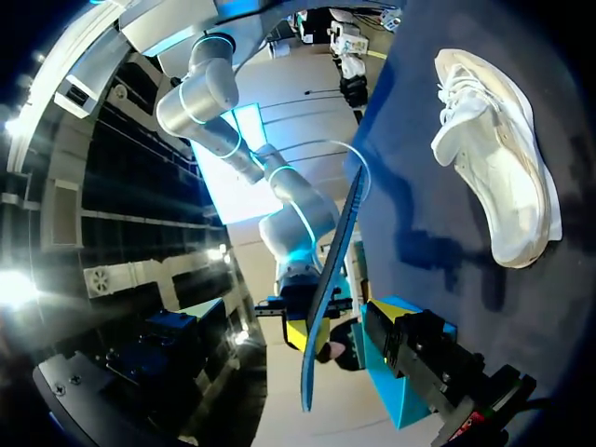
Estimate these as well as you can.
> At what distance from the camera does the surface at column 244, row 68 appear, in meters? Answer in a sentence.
Along the camera's viewing axis, the surface at column 244, row 68 is 2.00 m out.
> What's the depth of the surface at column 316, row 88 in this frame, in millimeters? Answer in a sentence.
From the lens, the surface at column 316, row 88 is about 2038 mm away.
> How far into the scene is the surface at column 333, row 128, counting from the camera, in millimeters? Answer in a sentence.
From the lens, the surface at column 333, row 128 is about 2103 mm away.
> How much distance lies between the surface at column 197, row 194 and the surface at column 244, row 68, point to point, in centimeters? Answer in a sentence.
The distance from the surface at column 197, row 194 to the surface at column 244, row 68 is 362 cm.
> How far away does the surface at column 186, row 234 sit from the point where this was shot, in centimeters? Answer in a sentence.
The estimated depth of the surface at column 186, row 234 from the camera is 420 cm.
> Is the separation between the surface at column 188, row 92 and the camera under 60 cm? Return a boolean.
true
